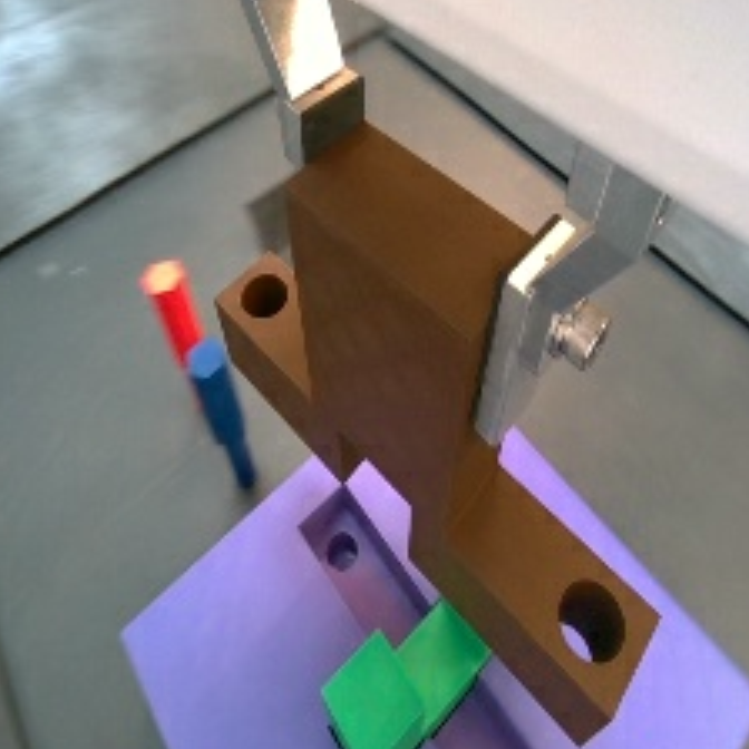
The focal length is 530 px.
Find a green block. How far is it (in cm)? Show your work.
Location: (376, 717)
Edge pixels: (338, 735), (414, 693)
Apparent span = √((414 − 338)² + (735 − 693)²) = 87 px
Real span ≈ 3.2 cm
Depth = focal length × real span ÷ apparent span = 530 × 3.2 ÷ 87 = 19.5 cm
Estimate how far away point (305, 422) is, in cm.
21.7
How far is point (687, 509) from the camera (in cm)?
35.3
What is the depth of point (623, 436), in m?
0.38
